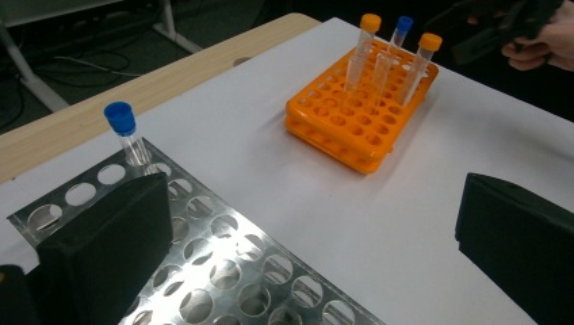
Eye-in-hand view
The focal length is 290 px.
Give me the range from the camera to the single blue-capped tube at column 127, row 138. About 20.2 cm
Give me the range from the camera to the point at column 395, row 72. About 41.6 cm
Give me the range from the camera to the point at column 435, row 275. About 27.7 cm
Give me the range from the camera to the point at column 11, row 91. About 129.6 cm
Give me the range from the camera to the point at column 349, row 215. About 30.8 cm
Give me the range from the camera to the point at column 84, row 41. About 160.4 cm
